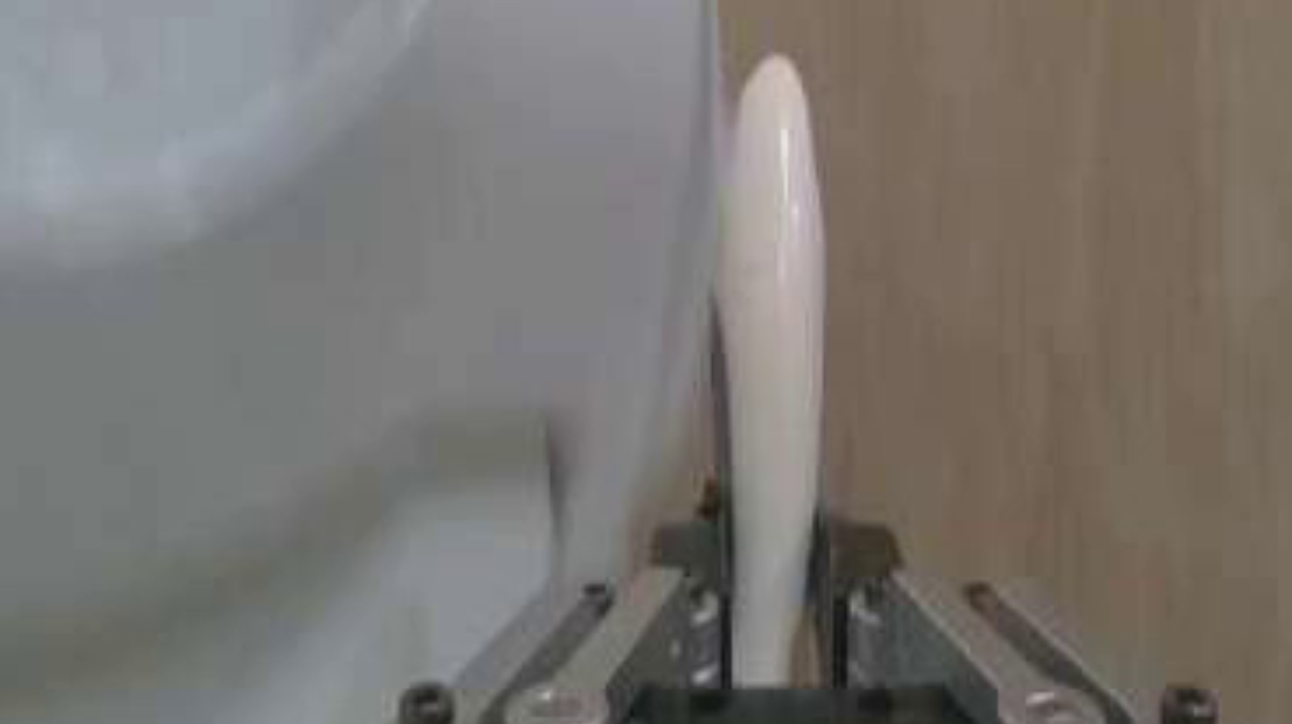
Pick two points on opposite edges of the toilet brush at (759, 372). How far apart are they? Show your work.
Physical size: about 1.9 cm
Opposite edges: (723, 372), (824, 372)
Size in pixels = 824 - 723 = 101 px
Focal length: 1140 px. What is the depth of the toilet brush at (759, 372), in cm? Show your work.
Depth = focal length * physical size / size in pixels = 1140 * 1.9 / 101 = 21.4 cm
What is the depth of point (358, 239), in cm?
26.6
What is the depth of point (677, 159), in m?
0.337
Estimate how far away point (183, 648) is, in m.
0.261
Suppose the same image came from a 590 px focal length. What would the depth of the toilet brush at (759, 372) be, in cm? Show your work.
Depth = focal length * physical size / size in pixels = 590 * 1.9 / 101 = 11.1 cm
